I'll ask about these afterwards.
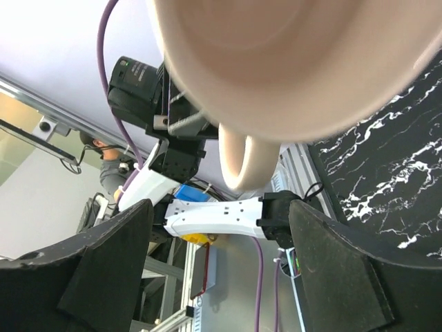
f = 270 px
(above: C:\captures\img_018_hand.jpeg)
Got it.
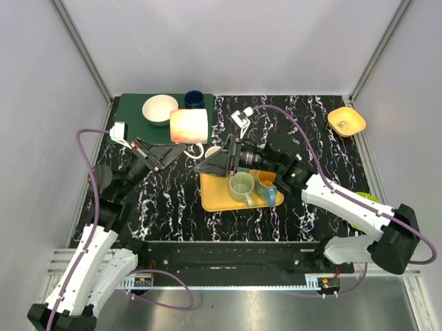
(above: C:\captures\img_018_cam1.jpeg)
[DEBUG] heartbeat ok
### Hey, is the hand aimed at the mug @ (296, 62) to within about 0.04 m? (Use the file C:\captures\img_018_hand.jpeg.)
no

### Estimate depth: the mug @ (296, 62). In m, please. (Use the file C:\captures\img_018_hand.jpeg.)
0.12

